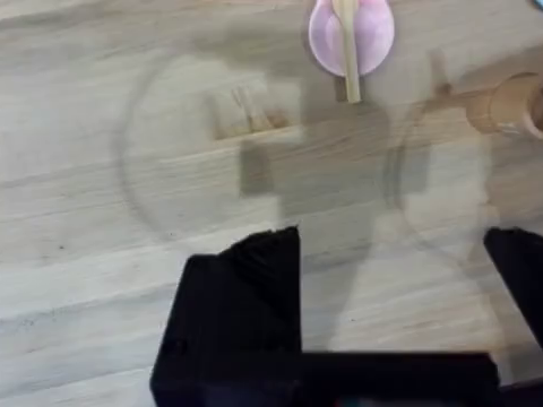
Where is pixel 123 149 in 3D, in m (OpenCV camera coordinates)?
(-0.141, -0.052, 0.409)

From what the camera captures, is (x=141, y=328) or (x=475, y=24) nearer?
(x=475, y=24)

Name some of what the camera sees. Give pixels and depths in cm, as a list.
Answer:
- wooden fork (347,48): 38.1 cm
- pink plate (370,33): 37.9 cm

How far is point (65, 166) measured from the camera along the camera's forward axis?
412 mm

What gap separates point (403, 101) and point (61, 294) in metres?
0.40

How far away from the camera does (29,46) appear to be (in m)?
0.38

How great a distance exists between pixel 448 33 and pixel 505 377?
0.41 m

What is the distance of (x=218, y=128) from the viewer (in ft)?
1.33

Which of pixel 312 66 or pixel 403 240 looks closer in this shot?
pixel 312 66

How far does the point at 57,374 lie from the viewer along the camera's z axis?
46.6 centimetres

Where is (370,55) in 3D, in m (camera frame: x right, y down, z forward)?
(0.093, -0.139, 0.382)

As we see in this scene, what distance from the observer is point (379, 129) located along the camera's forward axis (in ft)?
1.34

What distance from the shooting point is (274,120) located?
0.40 m

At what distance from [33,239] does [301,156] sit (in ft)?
0.92

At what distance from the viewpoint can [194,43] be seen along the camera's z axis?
1.264 feet

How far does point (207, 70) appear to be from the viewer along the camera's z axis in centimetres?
39.1

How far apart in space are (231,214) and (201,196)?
0.114 ft

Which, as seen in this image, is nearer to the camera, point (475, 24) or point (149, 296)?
point (475, 24)
